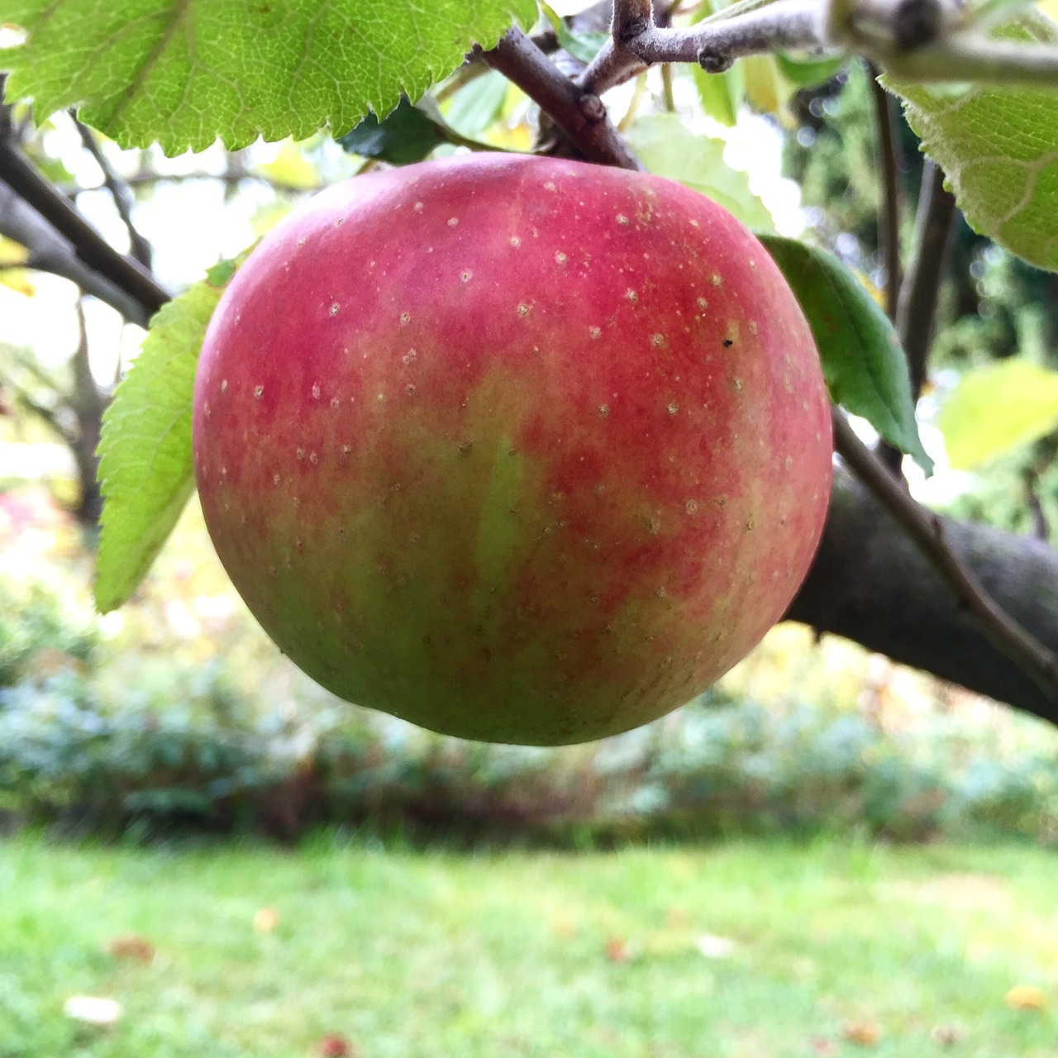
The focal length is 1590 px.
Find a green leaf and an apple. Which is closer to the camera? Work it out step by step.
Green leaf: pixel (152, 442), depth ≈ 23.7 cm
Apple: pixel (511, 445), depth ≈ 18.5 cm
Comparison: 18.5 < 23.7
Answer: apple
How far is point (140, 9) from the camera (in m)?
0.181
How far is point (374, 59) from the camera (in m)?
0.187
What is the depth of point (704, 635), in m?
0.200
